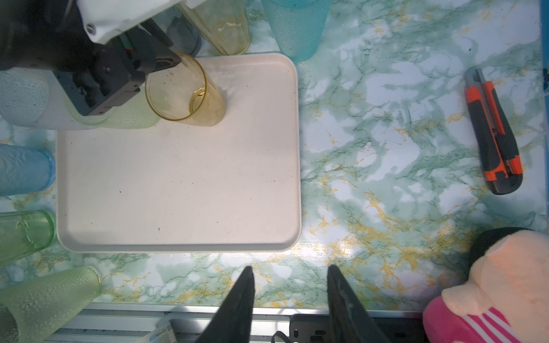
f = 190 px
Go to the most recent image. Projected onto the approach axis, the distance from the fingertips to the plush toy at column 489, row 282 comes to seven centimetres.
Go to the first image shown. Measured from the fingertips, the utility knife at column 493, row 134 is thirty-three centimetres away.
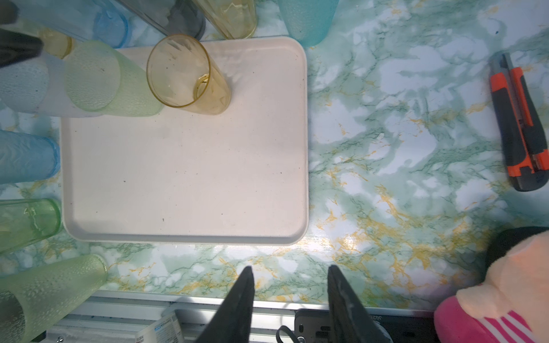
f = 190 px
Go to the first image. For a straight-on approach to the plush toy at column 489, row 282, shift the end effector twenty-three centimetres right and twelve centimetres down.
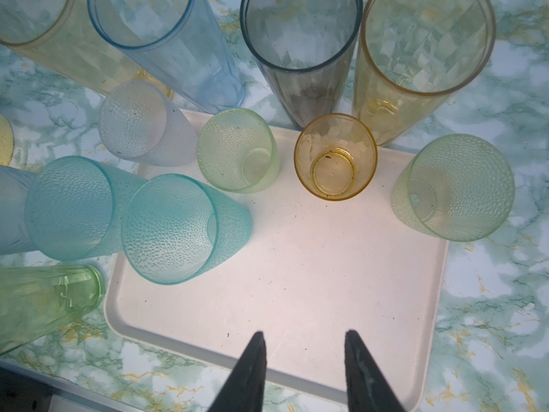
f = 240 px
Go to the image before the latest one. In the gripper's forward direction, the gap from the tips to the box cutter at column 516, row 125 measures seventeen centimetres.
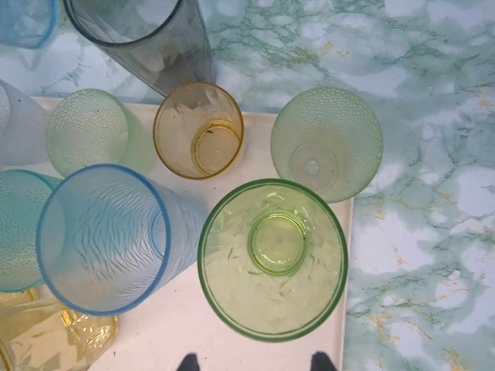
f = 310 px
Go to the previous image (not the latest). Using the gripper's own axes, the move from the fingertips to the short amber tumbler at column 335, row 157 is four centimetres right, one centimetre up and twenty-two centimetres forward.
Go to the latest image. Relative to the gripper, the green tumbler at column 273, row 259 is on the right.
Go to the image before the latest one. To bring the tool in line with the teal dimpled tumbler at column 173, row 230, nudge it left.
